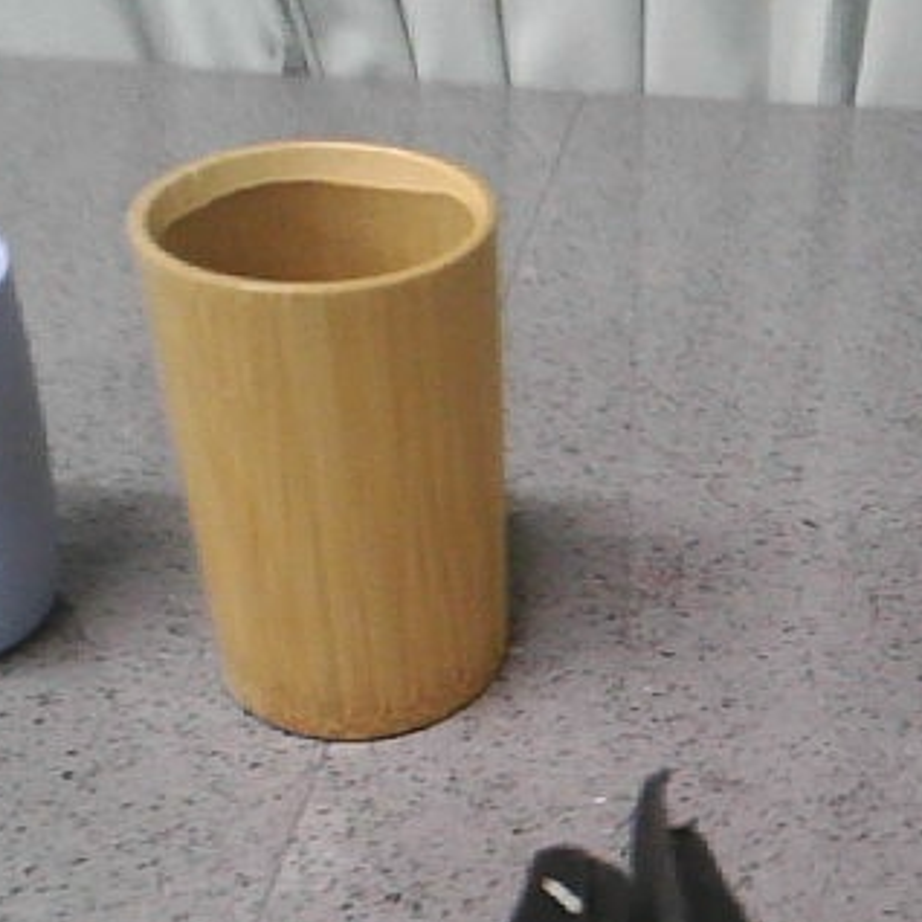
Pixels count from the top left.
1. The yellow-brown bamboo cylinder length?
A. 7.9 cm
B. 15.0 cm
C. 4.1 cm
B
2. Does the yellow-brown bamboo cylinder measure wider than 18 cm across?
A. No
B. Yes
A
